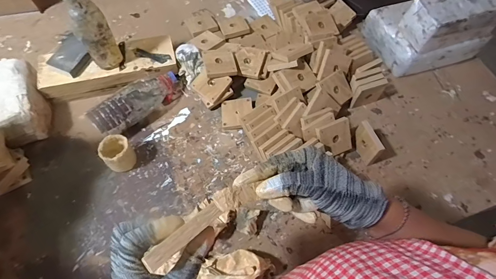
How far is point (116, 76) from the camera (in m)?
0.750
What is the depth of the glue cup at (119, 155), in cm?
68.2
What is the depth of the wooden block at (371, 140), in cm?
71.4
